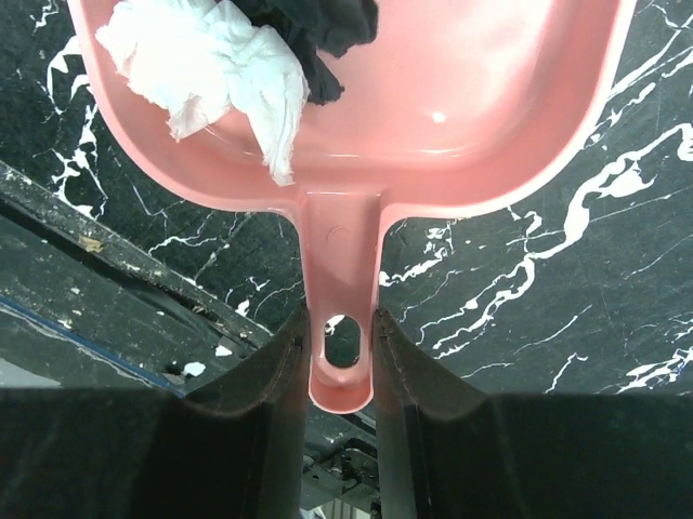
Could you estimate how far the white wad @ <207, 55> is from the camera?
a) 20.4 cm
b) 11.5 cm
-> b) 11.5 cm
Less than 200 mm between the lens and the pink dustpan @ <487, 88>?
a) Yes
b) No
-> a) Yes
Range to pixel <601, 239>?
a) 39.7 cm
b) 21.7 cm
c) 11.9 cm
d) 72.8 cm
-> b) 21.7 cm
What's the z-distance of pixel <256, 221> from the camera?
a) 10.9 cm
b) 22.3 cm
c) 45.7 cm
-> b) 22.3 cm
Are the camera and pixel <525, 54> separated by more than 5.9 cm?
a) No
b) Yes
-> b) Yes
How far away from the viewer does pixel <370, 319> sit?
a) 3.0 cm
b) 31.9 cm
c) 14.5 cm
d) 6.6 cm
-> c) 14.5 cm
